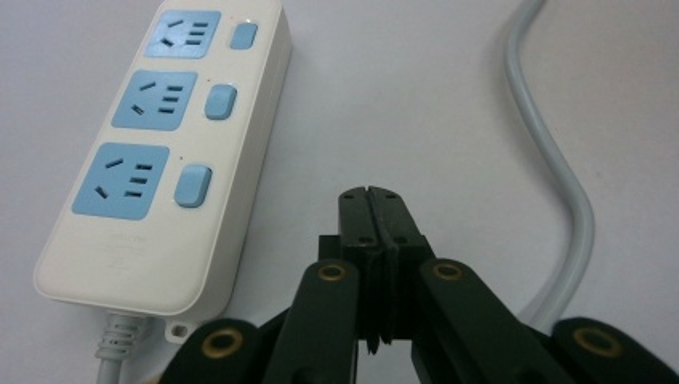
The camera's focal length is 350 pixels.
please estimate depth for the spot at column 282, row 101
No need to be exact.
About 19 cm.
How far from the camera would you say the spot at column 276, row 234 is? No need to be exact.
About 16 cm.
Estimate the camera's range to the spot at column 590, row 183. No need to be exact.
About 16 cm.
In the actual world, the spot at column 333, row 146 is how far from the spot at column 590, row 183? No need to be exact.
About 12 cm.
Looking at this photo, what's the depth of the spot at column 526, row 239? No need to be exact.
About 15 cm.
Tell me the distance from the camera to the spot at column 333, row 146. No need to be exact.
About 18 cm.
